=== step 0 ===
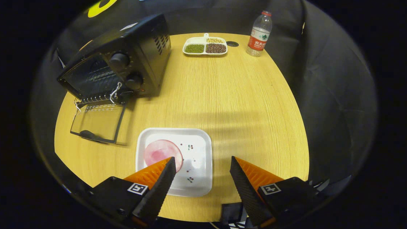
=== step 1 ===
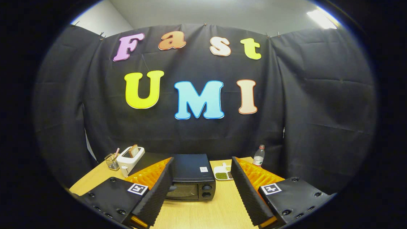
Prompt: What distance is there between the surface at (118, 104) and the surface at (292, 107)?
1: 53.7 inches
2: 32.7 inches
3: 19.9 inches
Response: 1: 53.7 inches

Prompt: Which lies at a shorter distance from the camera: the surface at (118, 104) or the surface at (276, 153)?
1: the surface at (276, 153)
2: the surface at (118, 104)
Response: 2: the surface at (118, 104)

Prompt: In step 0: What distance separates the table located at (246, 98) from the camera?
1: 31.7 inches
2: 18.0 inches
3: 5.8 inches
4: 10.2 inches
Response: 4: 10.2 inches

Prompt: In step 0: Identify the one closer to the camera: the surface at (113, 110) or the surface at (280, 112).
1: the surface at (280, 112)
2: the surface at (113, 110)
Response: 1: the surface at (280, 112)

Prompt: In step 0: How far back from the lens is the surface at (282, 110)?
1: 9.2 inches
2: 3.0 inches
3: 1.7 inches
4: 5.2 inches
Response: 1: 9.2 inches

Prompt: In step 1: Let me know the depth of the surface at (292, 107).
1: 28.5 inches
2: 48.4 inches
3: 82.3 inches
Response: 1: 28.5 inches

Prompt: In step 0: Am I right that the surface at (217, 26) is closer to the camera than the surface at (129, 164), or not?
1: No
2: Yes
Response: 1: No

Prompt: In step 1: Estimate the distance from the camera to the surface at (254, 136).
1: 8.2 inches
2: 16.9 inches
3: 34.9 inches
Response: 3: 34.9 inches

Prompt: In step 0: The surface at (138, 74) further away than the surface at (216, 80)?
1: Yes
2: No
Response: 2: No

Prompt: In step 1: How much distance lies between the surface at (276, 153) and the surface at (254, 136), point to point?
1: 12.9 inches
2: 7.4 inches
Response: 1: 12.9 inches

